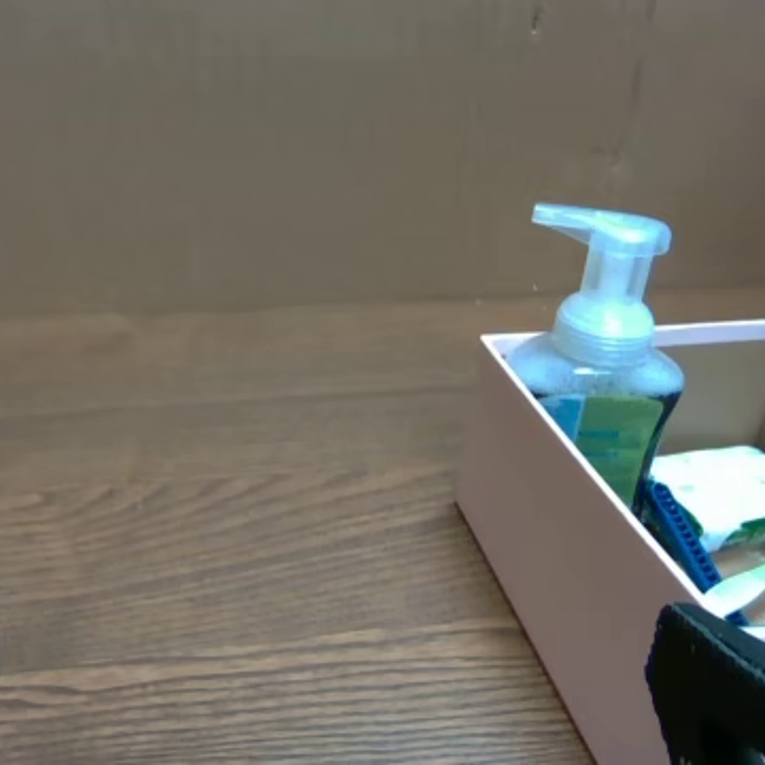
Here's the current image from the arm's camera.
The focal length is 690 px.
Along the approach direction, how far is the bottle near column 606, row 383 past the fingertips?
About 204 mm.

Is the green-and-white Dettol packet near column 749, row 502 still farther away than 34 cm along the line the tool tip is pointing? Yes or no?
no

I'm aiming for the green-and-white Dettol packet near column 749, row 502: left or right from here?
Right!

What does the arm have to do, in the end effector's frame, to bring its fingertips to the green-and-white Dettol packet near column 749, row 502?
Go 219 mm to the right, 135 mm down and 217 mm forward.

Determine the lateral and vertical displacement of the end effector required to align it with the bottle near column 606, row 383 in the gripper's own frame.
The in-plane displacement from the gripper axis to the bottle near column 606, row 383 amounts to 128 mm to the right and 62 mm down.

